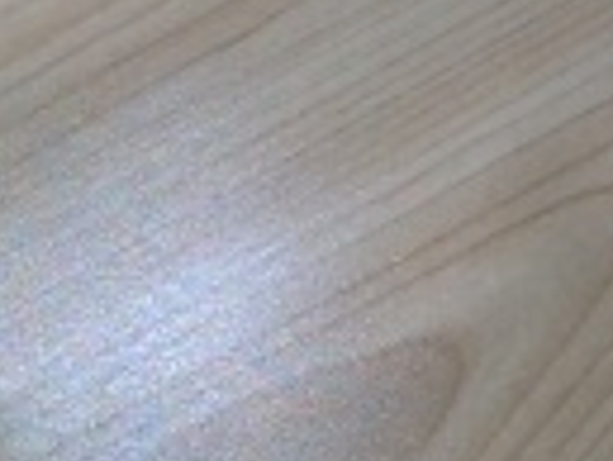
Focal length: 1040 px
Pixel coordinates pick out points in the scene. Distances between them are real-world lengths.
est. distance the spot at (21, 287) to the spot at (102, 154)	0.022 meters
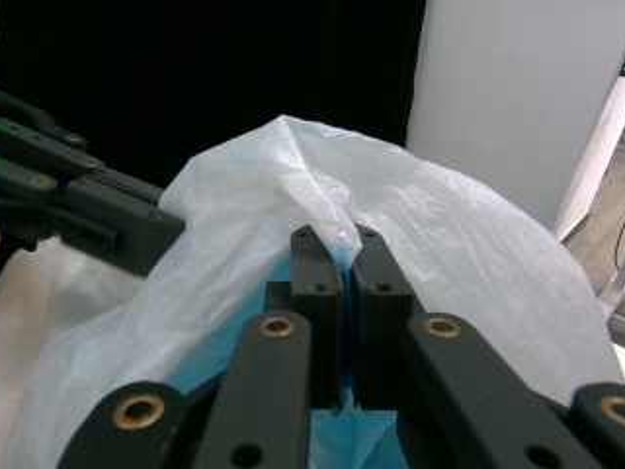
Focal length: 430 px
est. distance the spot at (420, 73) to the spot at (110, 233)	1.925 meters
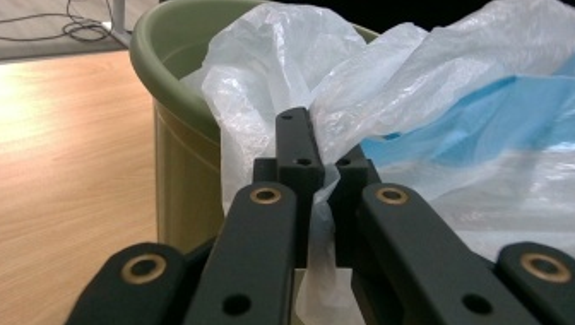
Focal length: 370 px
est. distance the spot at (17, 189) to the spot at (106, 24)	2.049 meters
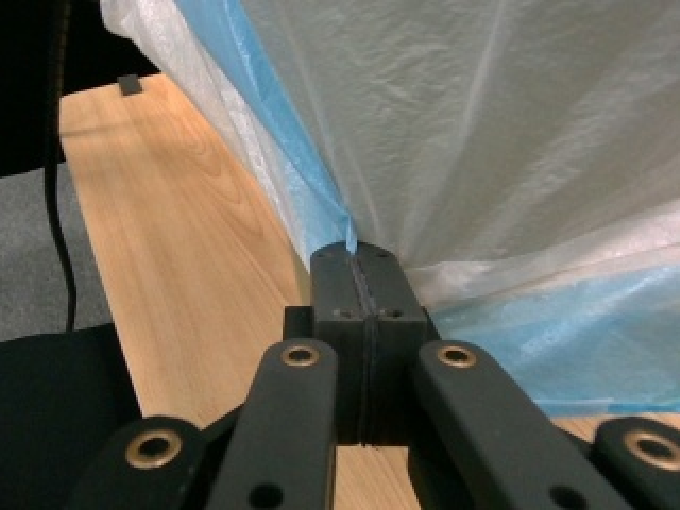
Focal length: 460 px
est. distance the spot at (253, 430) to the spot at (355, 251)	0.060 meters
